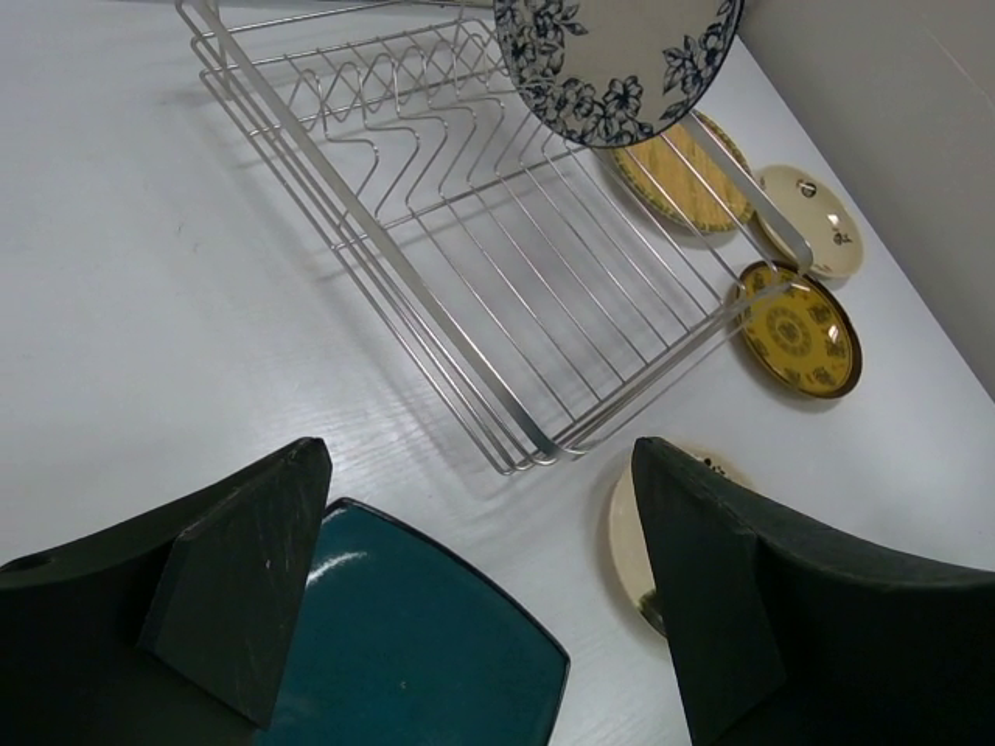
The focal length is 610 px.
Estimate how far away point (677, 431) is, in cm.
49.0
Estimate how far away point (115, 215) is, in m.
0.390
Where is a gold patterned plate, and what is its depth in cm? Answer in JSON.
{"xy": [799, 333], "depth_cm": 59.7}
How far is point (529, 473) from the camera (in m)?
0.425
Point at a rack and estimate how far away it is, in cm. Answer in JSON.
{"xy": [548, 303], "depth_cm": 49.6}
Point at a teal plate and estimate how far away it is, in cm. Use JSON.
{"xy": [412, 651], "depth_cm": 33.6}
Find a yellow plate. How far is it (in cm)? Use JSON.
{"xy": [820, 216], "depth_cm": 69.8}
